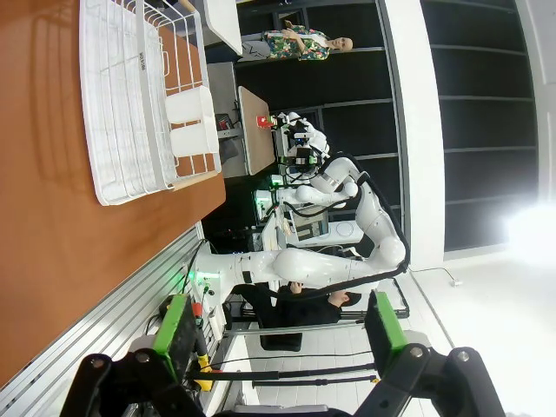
Please report the distance between the lens and the surface at [57, 69].
=> 0.372m
Quick one: depth of the surface at [104, 315]?
=> 0.553m
Give me the depth of the surface at [377, 53].
=> 3.979m
Can you tell me whether the surface at [314, 49] or the surface at [101, 342] is closer to the camera?
=> The surface at [101, 342]
please estimate depth for the surface at [257, 264]
=> 1.042m
What's the depth to the surface at [241, 131]?
=> 2.063m
